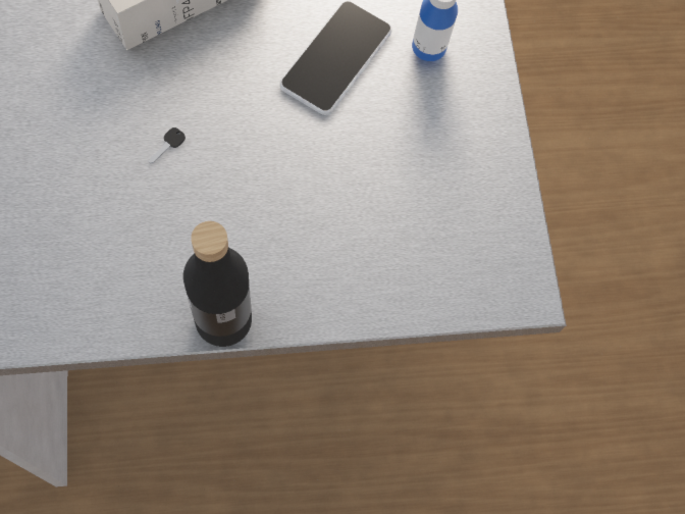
From the viewpoint of this photo, the bottle @ (217, 287) is 32.4 inches away.
Point (108, 18) lies at roughly 42.9 inches from the camera.
Of the pair point (221, 361) and the phone @ (335, 57), the one farther out is point (221, 361).
Seen from the camera, of point (594, 31) and point (147, 21) the further one is point (594, 31).
